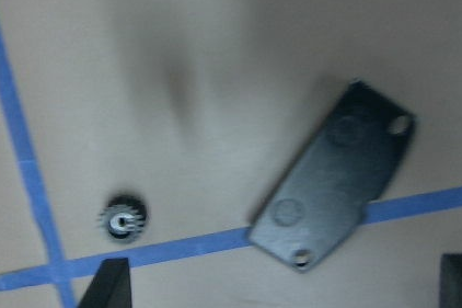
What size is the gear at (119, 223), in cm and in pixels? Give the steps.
Physical size ≈ 2.3 cm
Opposite edges: (110, 236), (138, 201)
Size in pixels = √((138 - 110)² + (236 - 201)²) = 45 px
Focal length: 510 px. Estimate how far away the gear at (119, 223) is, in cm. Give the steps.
Distance from the camera = focal length × physical size / size in pixels = 510 × 2.3 / 45 = 26.1 cm
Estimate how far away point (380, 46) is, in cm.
23.2
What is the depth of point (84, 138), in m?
0.244
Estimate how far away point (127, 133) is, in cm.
24.2
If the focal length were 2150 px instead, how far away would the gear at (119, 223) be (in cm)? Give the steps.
Distance from the camera = focal length × physical size / size in pixels = 2150 × 2.3 / 45 = 109.9 cm
